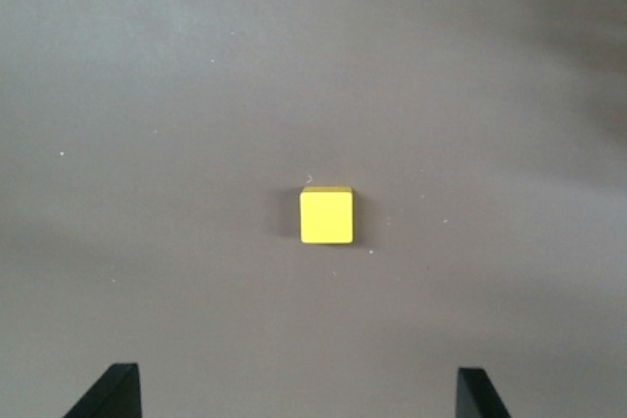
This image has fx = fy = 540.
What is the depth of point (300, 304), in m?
0.578
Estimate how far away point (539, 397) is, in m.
0.579
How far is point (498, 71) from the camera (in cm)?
54.3
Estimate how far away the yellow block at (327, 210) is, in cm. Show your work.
Actual size ≈ 5.5 cm
Opposite edges: (327, 187), (327, 244)
Apparent size = 244 - 187 = 57 px
Distance = focal length * actual size / apparent size = 540 * 5.5 / 57 = 52.1 cm
